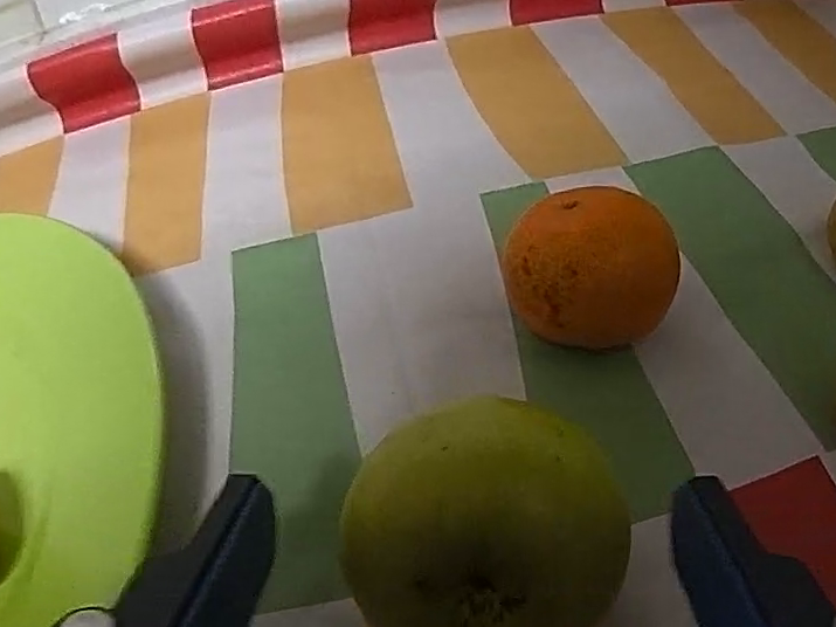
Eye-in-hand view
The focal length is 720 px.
teleop here, will the smooth orange seen at (587,263) fit between the pads at 2 inches open? (Y/N)

Y

In this image, which is closer: the lime-green plate or the large green fruit seen at (483,538)?

large green fruit

How far off is the smooth orange seen at (587,263) from whoever took this picture, in inches? Digits only.

6.2

How far is the large green fruit seen at (483,538) located from the lime-green plate seen at (2,332), in inches? Digits only.

6.4

